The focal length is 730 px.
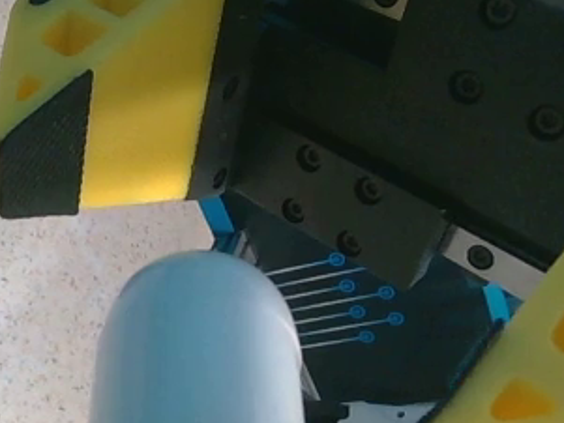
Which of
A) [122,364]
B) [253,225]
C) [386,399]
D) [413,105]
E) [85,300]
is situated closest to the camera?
[122,364]

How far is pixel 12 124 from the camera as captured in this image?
0.362ft

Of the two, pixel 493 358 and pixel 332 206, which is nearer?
pixel 493 358

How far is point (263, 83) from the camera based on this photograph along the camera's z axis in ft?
0.568

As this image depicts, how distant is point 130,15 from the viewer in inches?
5.01

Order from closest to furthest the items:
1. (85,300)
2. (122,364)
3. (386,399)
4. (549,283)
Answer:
(122,364), (549,283), (85,300), (386,399)

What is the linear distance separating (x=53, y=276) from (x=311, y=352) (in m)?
0.461

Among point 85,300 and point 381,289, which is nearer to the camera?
point 85,300

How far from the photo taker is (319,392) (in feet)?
2.975

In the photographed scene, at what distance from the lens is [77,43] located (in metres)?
0.130

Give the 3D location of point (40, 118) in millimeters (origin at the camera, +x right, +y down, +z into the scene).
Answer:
(-39, -15, 113)

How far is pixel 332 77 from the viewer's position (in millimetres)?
162

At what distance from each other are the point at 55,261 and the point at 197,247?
0.749ft

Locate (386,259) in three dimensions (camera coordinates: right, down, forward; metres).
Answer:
(0.023, 0.011, 0.168)

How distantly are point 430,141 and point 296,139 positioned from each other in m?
0.030

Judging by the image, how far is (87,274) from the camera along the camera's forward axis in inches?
20.27

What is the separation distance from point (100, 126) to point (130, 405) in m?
0.075

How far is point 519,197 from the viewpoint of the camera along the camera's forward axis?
147 millimetres

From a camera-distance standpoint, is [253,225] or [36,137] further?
[253,225]

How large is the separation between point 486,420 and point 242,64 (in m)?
0.101

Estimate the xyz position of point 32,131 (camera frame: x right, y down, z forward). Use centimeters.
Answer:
(-4.0, -1.3, 11.3)

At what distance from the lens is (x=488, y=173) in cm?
14.9
